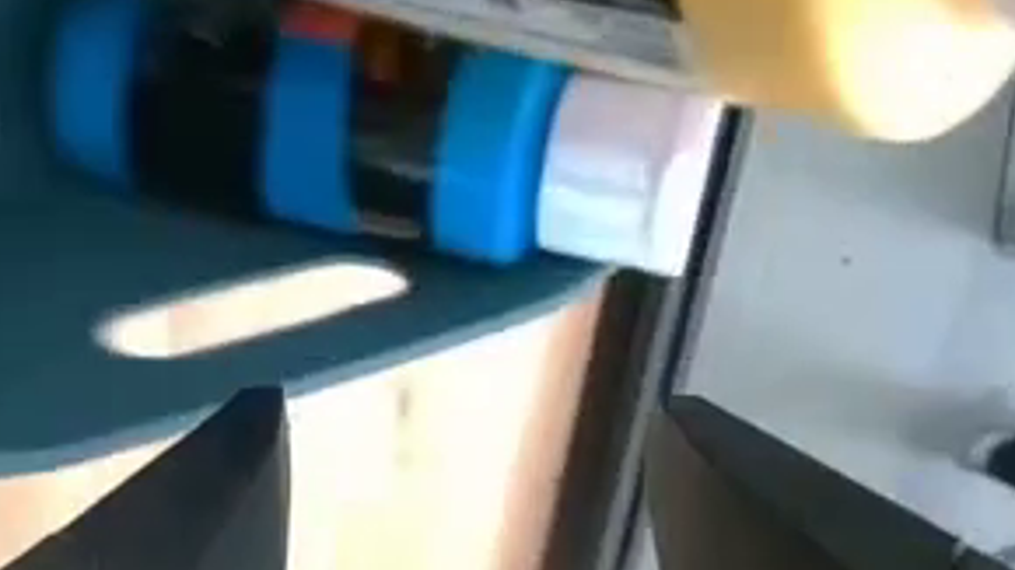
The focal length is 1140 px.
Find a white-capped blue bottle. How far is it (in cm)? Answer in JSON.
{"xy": [302, 113], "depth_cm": 17.1}
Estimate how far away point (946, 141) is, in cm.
209.1
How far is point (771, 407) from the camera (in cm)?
202.7
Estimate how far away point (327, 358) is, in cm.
16.9
